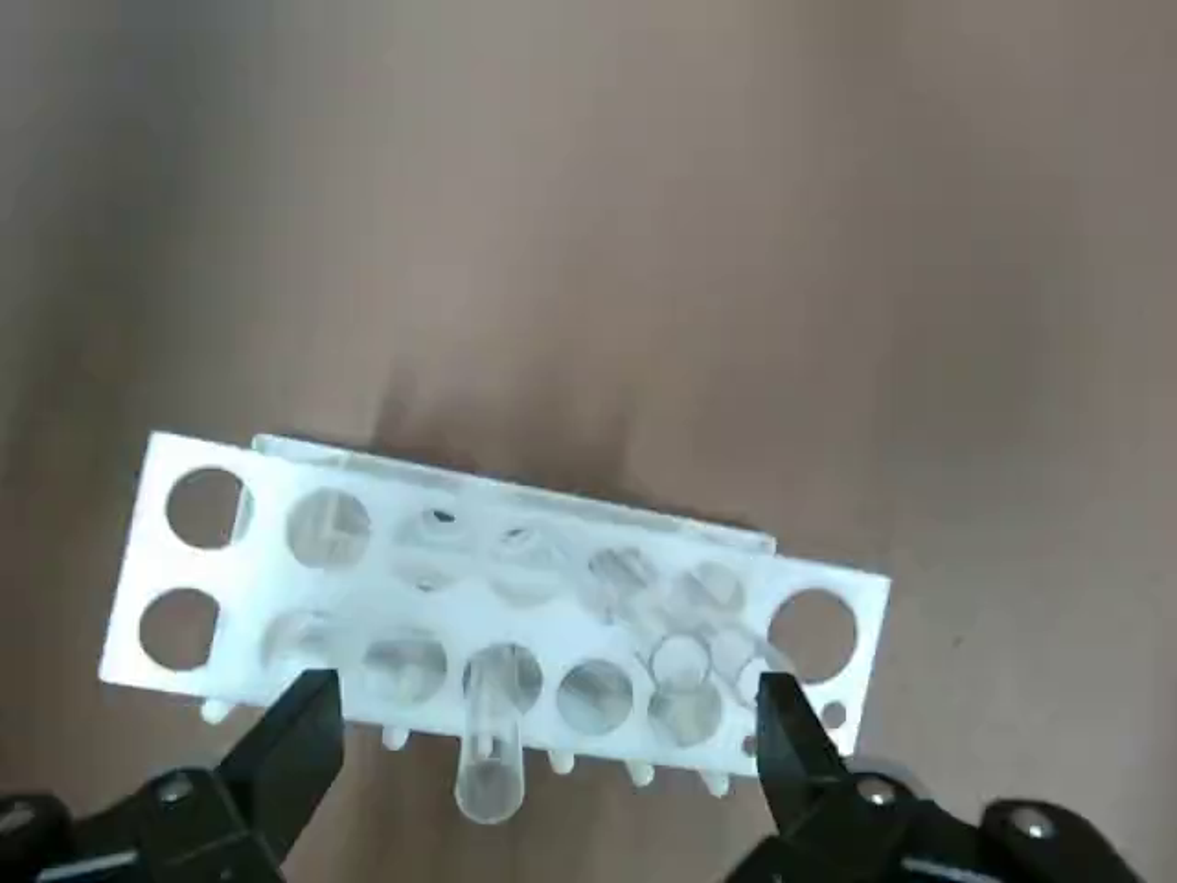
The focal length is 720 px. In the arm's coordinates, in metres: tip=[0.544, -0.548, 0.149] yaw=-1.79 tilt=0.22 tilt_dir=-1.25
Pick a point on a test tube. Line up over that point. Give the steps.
Test tube: pixel (488, 790)
Where the gripper would land: (534, 627)
Error right in the picture ≈ -0.014 m
Error up in the picture ≈ -0.029 m
Picture right, in the arm's axes = (cos(yaw), sin(yaw)) = (cos(-1.79), sin(-1.79)) = (-0.217, -0.976)
Picture up, in the arm's axes = (-sin(yaw), cos(yaw)) = (0.976, -0.217)
Move = error right × picture right + error up × picture up = -0.014 × (-0.217, -0.976) + (-0.029) × (0.976, -0.217) = (-0.025, 0.020) m
New position = tip + move = (0.544, -0.548) + (-0.025, 0.020) = (0.519, -0.528) m
Distance to move = √((-0.025)² + 0.020²) = 0.032 m
Already lined up (within 0.02 m)? 0.032 ≥ 0.02, so no
